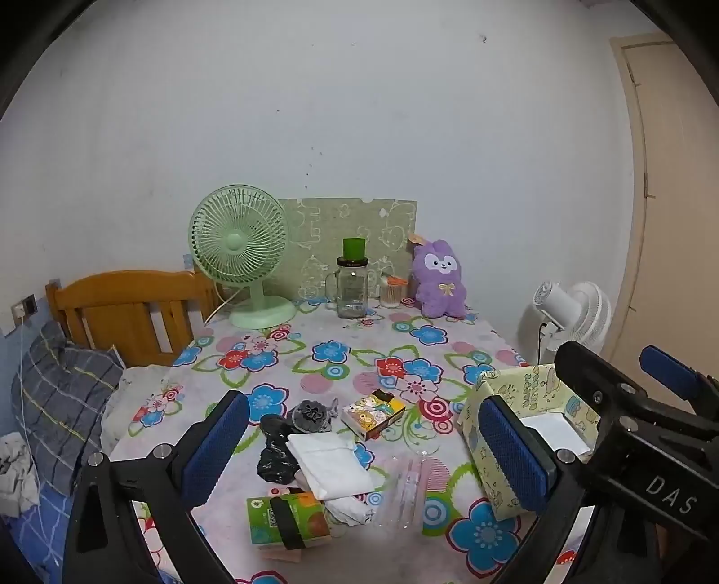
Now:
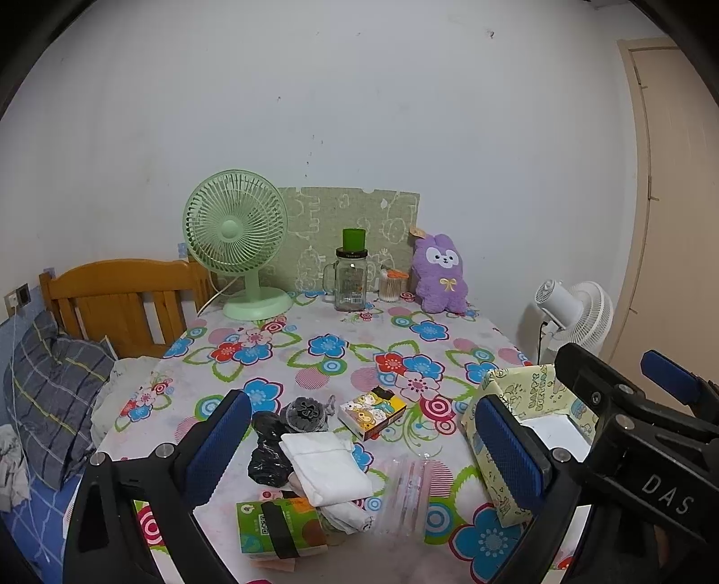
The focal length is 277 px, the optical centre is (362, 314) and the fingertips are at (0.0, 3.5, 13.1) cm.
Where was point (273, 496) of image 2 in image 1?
[281, 492]
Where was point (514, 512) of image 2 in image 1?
[506, 505]
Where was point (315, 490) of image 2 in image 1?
[320, 485]
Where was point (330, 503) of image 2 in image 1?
[334, 497]
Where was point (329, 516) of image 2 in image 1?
[332, 510]
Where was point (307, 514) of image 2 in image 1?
[312, 507]
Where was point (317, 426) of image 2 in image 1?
[321, 427]
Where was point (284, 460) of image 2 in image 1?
[291, 459]
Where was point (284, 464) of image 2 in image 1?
[291, 462]
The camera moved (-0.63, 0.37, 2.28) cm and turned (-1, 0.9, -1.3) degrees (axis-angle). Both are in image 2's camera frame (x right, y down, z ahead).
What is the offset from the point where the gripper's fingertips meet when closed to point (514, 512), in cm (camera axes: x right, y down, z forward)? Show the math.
Same point in image 1: (506, 505)
Lens distortion: too large to triangulate
Depth by eye ≈ 17.8 cm
Right of the camera ≈ 14.1 cm
Down from the camera ≈ 18.3 cm
Offset = (right, down, depth) - fingertips = (14.1, 18.3, 17.8) - (0.0, 3.5, 13.1) = (14.1, 14.8, 4.7) cm
Would closing now pinch that exact spot? no
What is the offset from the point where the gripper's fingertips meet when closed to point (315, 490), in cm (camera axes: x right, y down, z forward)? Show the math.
Same point in image 1: (320, 485)
Lens distortion: too large to triangulate
Depth by eye ≈ 20.3 cm
Right of the camera ≈ -4.1 cm
Down from the camera ≈ 15.3 cm
Offset = (right, down, depth) - fingertips = (-4.1, 15.3, 20.3) - (0.0, 3.5, 13.1) = (-4.1, 11.8, 7.2) cm
Would closing now pinch that exact spot? no
